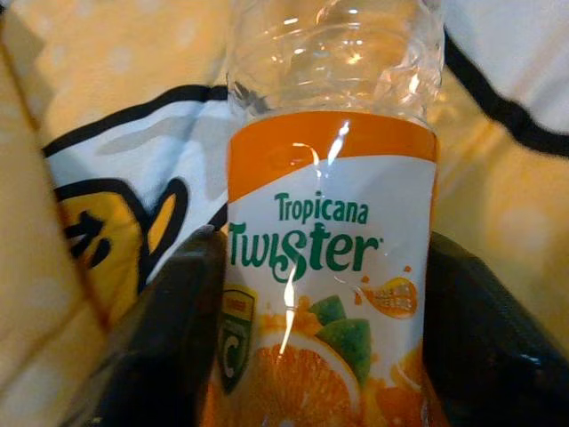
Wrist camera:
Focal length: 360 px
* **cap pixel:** Not found
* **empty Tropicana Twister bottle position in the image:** (333, 223)
